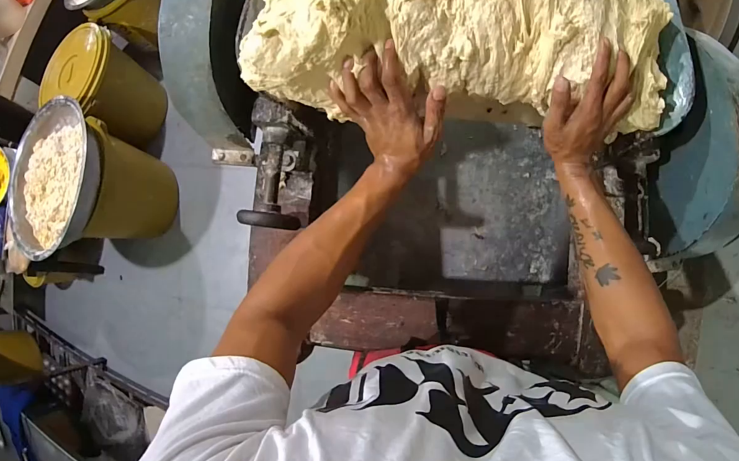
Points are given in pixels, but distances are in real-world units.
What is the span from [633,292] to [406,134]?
0.312 meters

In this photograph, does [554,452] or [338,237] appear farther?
[338,237]

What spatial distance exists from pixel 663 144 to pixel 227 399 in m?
0.765

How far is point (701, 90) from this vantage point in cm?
40.8

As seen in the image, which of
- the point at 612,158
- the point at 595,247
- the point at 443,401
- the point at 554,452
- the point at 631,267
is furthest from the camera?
the point at 612,158

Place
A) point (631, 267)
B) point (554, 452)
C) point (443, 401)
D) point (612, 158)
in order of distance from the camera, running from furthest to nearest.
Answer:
1. point (612, 158)
2. point (631, 267)
3. point (443, 401)
4. point (554, 452)

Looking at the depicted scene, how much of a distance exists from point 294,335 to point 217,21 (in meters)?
0.425

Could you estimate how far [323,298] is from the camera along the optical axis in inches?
15.97

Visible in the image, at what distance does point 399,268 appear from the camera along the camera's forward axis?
3.381ft

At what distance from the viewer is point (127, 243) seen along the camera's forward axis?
65.26 inches

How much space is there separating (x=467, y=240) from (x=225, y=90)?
2.362ft

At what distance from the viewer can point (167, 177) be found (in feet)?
4.821

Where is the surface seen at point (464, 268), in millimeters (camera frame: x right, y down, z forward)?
(255, 105, 1006)

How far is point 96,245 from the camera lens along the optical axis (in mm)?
1734

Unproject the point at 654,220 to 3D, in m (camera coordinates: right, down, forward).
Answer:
(0.544, -0.004, 0.585)

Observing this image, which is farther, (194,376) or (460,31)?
(460,31)

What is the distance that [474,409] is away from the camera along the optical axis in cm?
28.7

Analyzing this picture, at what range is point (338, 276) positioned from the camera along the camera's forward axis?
0.421 metres

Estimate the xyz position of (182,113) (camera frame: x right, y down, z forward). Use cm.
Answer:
(-31.8, -18.4, 56.2)

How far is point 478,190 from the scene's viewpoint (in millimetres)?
979

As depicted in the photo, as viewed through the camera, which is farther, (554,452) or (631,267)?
(631,267)

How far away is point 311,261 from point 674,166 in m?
0.627

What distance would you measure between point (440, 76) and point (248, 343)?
348mm
